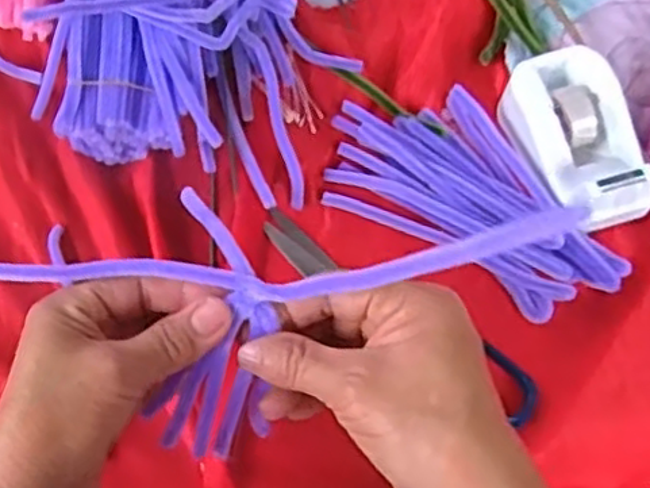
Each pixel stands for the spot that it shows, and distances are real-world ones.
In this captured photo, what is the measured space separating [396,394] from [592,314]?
0.750 ft

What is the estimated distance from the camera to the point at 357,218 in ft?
1.618

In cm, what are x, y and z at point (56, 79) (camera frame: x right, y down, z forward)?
(-16.8, -10.4, 46.1)

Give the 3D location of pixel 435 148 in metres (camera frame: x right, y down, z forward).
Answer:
(0.061, -0.059, 0.507)

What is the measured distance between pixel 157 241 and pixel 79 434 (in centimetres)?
19.6

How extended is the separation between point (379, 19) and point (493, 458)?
34.7 centimetres

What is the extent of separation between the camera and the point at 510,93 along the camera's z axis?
0.515m

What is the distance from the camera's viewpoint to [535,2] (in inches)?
22.82

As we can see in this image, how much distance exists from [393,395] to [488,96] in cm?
30.6

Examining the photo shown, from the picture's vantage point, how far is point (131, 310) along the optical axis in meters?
0.326

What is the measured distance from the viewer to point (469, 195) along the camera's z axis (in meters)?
0.500

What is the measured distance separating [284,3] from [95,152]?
0.500ft

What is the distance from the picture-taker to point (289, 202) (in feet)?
1.600

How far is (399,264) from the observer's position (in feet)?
0.959

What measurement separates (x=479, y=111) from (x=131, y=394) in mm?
316

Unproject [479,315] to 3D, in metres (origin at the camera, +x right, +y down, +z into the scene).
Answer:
(0.080, 0.040, 0.482)

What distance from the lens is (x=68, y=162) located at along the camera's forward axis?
1.534 ft

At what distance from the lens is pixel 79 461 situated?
0.911 feet
